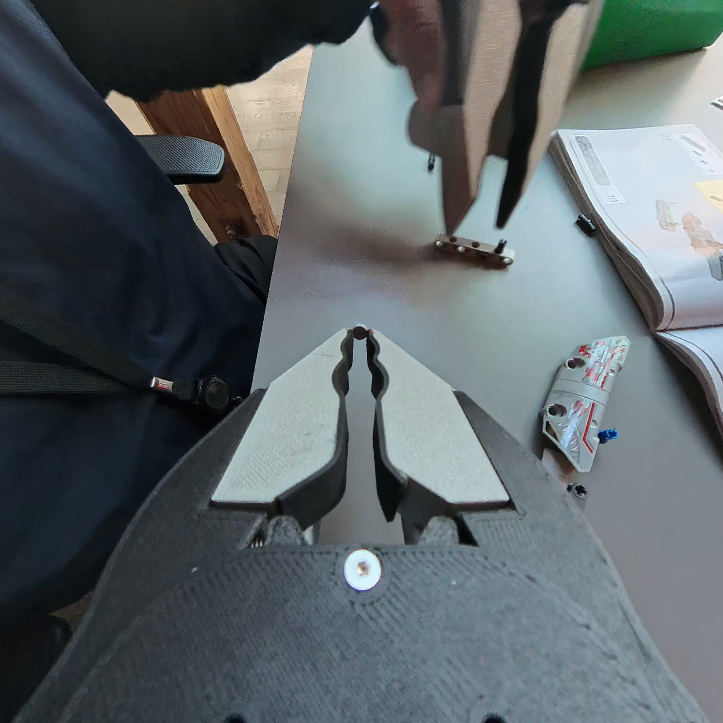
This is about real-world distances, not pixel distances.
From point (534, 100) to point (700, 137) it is 9 in.
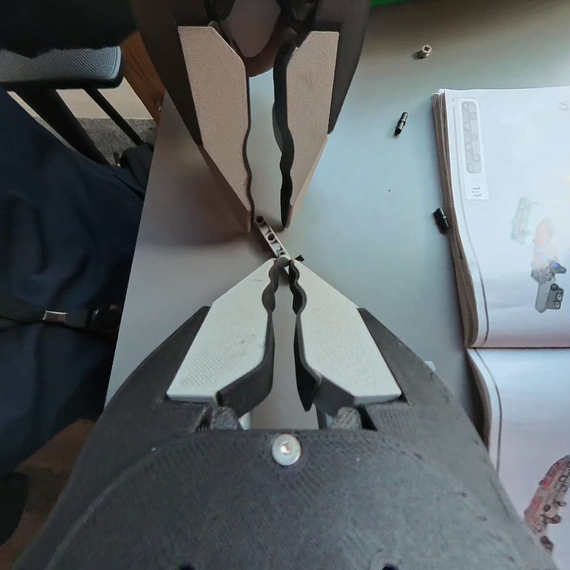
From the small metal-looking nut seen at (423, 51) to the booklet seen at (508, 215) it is 6 in.
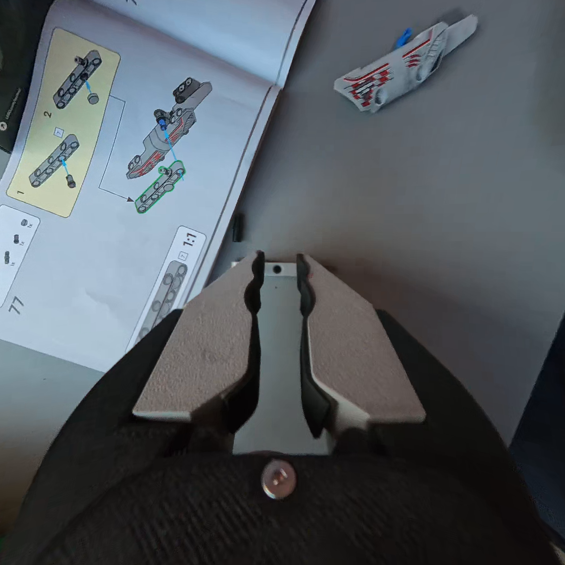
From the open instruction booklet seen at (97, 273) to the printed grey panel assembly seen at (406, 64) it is 9 in.
